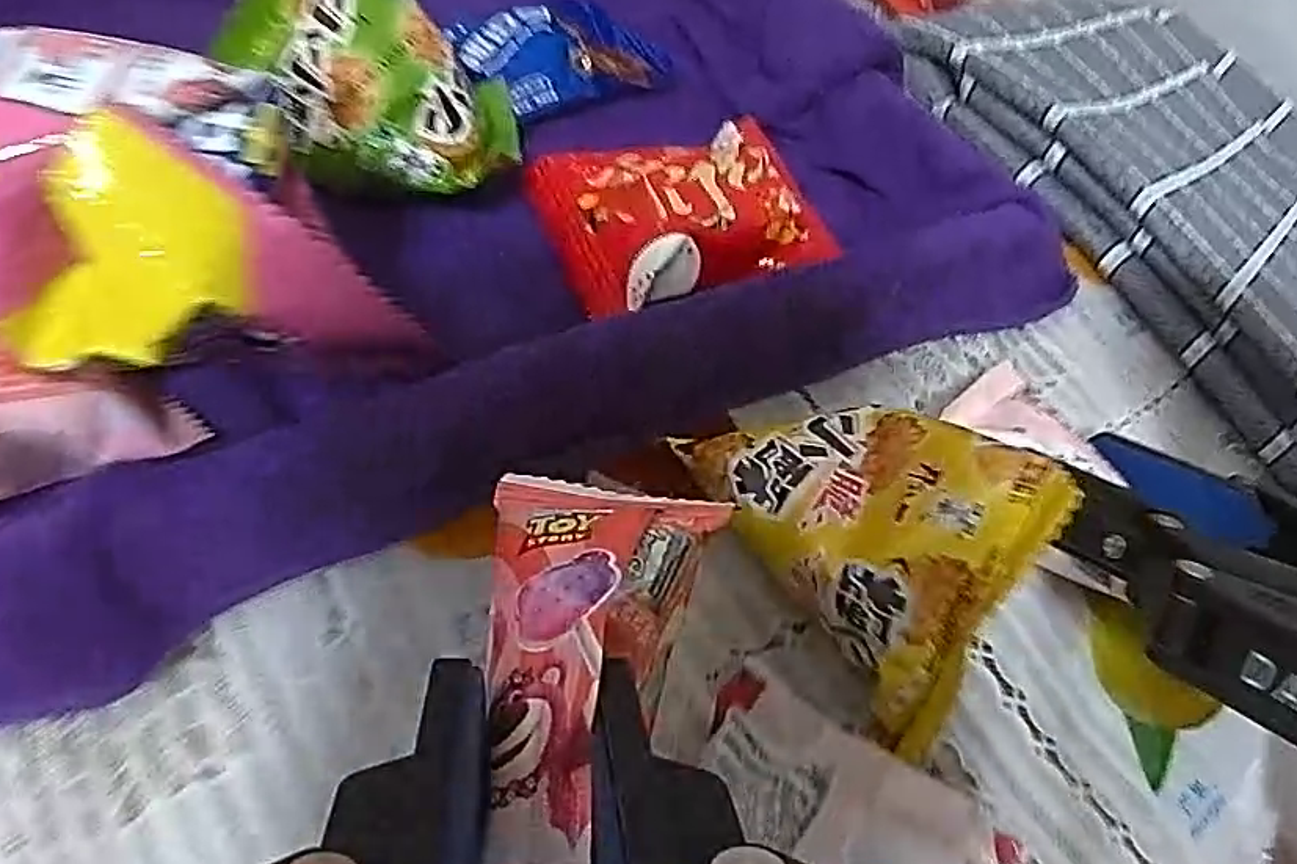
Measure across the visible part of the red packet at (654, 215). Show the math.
Physical span ≈ 6.3 cm
Opposite edges: (551, 243), (794, 179)
Apparent span = √((794 − 551)² + (243 − 179)²) = 251 px
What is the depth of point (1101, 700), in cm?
19.3
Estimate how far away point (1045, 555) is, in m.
0.194
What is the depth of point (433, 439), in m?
0.165
